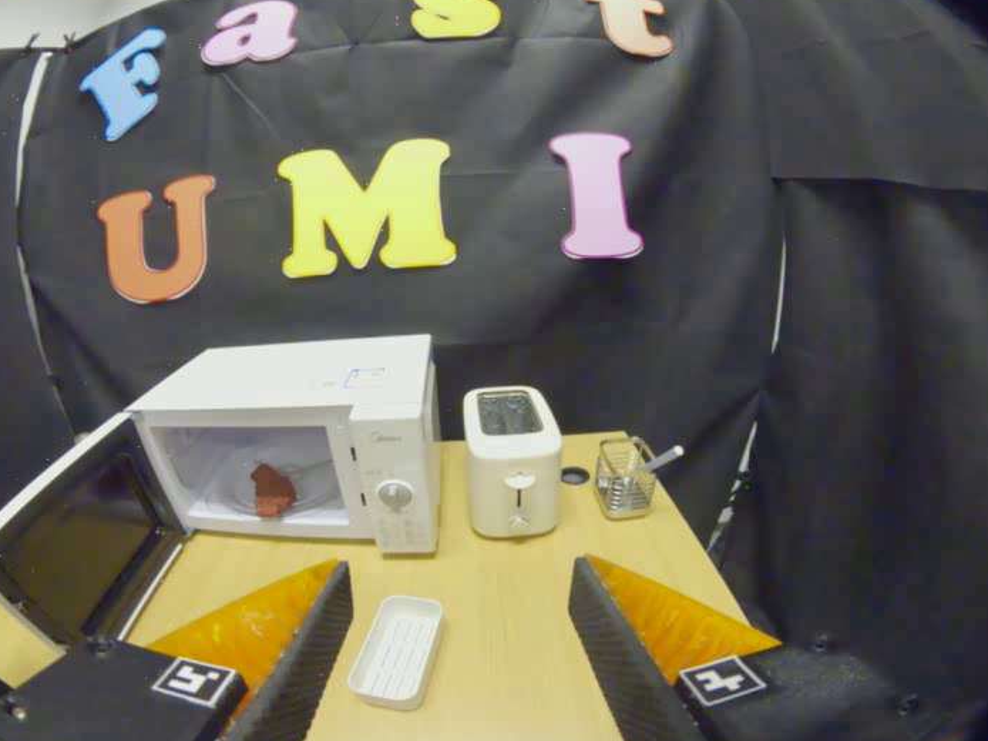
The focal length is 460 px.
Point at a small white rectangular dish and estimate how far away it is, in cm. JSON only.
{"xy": [386, 680], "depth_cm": 37.0}
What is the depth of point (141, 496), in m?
0.508
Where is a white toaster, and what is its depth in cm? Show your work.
Position in the image: (513, 433)
Edges: (469, 464), (561, 458)
Size in pixels = √((561 - 469)² + (464 - 458)²) = 92 px
True size ≈ 11.6 cm
Distance from the camera = focal length × true size / size in pixels = 460 × 11.6 / 92 = 58.0 cm
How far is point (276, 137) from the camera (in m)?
0.775
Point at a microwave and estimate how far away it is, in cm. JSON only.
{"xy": [278, 445], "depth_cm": 78.7}
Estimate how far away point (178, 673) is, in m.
0.061
